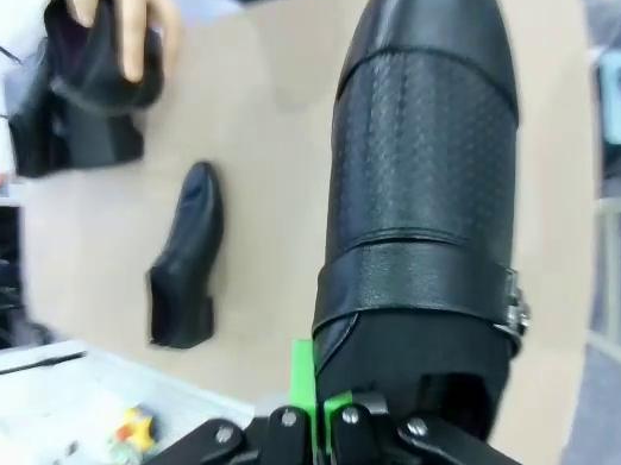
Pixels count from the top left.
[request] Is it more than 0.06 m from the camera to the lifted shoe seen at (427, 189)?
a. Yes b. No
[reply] a. Yes
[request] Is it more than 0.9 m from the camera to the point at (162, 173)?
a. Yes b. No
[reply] b. No
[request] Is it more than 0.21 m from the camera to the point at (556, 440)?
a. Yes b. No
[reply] a. Yes
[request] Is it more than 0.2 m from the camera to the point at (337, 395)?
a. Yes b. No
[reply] b. No
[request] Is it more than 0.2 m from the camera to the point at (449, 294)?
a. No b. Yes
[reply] a. No
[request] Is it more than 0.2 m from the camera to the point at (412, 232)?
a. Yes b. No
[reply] b. No
